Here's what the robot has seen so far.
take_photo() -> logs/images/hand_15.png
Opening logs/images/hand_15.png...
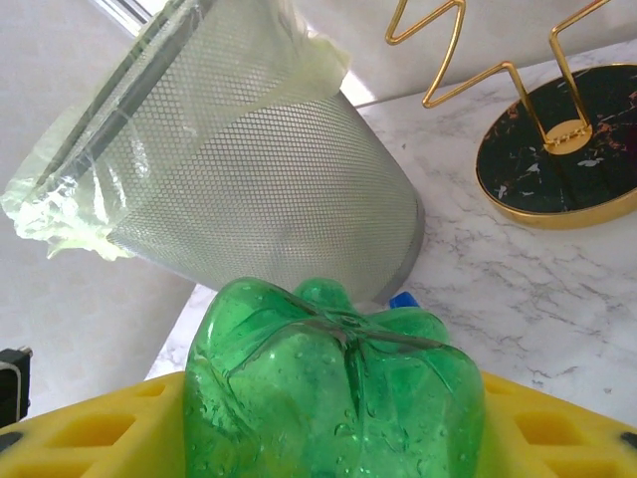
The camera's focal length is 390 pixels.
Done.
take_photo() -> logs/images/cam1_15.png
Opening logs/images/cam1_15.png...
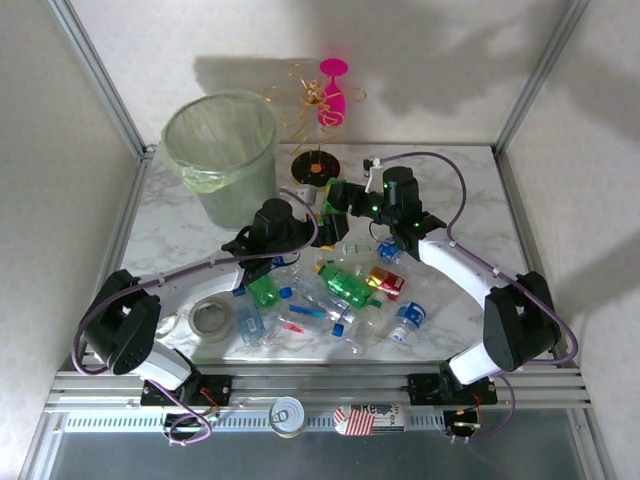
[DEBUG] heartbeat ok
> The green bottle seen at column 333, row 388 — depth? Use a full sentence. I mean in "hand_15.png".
From the lens, the green bottle seen at column 333, row 388 is about 71 mm away.
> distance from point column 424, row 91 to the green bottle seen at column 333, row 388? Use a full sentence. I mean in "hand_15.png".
The actual distance between point column 424, row 91 and the green bottle seen at column 333, row 388 is close to 533 mm.
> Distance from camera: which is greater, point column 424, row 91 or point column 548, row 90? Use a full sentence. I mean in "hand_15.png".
Comparing how far point column 424, row 91 and point column 548, row 90 are from the camera, the farther is point column 424, row 91.
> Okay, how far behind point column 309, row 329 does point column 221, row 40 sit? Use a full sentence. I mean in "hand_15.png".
Measured from the camera, point column 221, row 40 sits behind point column 309, row 329 by 143 mm.
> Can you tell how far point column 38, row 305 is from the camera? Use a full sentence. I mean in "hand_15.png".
Seen from the camera, point column 38, row 305 lies at a depth of 584 mm.
